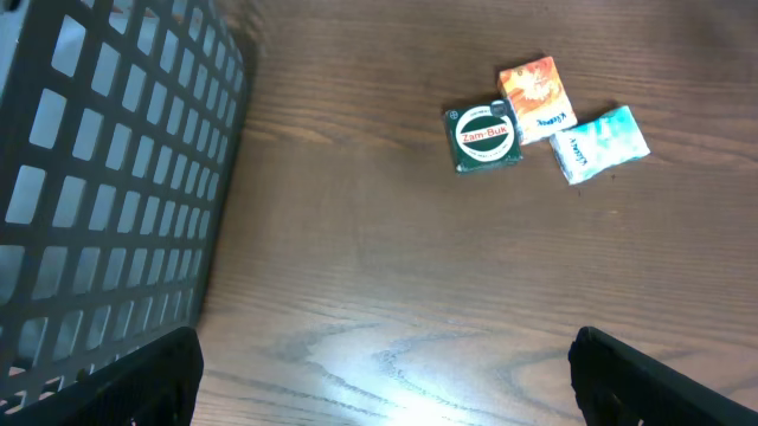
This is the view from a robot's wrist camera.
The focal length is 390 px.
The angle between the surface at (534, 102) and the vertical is 83 deg.
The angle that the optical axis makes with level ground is 82 deg.
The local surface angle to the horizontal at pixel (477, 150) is 2 deg.
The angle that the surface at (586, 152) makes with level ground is 9 deg.
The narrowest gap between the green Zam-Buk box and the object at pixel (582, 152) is 28 mm.
